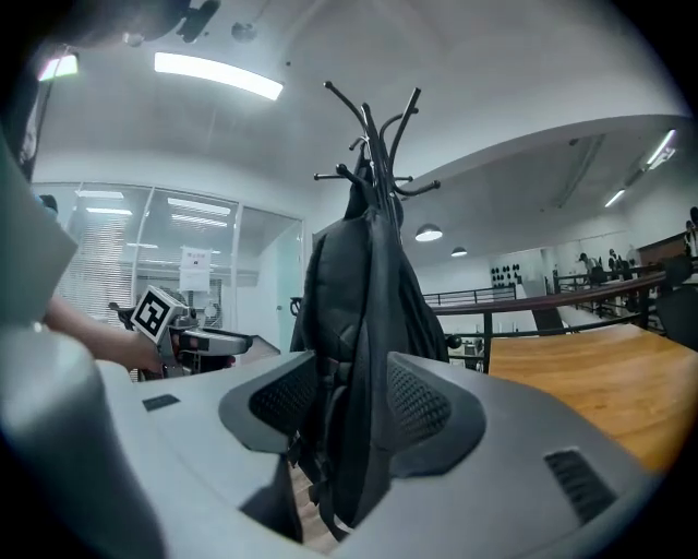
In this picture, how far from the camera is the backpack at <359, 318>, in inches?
around 7.5 in
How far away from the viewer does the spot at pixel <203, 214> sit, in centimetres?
around 147.0 cm
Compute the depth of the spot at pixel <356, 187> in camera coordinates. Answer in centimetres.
around 30.3 cm
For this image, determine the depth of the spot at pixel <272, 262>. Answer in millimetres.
around 2277 mm
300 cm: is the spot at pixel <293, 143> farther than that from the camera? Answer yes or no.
no
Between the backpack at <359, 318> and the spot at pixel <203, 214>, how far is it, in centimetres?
around 226.3 cm
